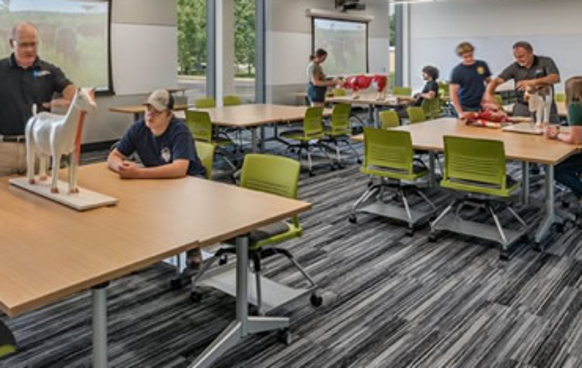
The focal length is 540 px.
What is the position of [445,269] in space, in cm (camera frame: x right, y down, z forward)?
(103, 57, 392)

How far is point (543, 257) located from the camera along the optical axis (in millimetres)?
4223

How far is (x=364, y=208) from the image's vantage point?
16.8 ft

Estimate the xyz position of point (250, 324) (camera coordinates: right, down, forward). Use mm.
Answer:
(-206, 682, 2678)

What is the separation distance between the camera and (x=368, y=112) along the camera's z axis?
1091cm

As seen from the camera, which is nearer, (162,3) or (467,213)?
(467,213)

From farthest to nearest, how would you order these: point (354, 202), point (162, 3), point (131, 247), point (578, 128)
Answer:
point (162, 3) > point (354, 202) > point (578, 128) > point (131, 247)

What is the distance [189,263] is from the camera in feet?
11.6

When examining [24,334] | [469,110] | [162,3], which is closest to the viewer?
[24,334]

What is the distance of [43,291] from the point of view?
148cm

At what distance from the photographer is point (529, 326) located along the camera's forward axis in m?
3.16

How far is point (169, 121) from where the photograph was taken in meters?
3.20

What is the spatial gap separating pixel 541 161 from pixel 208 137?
3.35m

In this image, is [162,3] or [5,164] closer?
[5,164]

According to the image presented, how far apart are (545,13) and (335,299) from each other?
12331 millimetres

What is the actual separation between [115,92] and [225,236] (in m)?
6.83

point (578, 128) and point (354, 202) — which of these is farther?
point (354, 202)

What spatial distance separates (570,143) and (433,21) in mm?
11012

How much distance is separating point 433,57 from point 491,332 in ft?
42.1

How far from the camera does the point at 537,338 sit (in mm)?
3033

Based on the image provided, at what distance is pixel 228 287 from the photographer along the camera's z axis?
129 inches

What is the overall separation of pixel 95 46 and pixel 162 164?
18.1 ft

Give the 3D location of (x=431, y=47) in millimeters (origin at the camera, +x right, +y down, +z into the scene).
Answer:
(3689, -3663, 14890)
